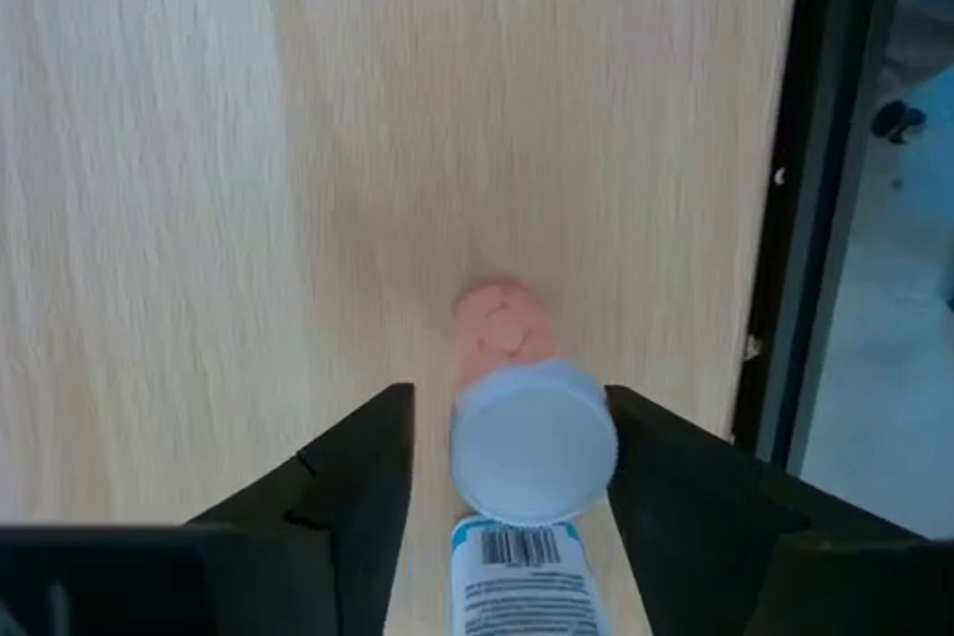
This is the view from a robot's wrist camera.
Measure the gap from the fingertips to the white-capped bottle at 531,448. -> 0.7in
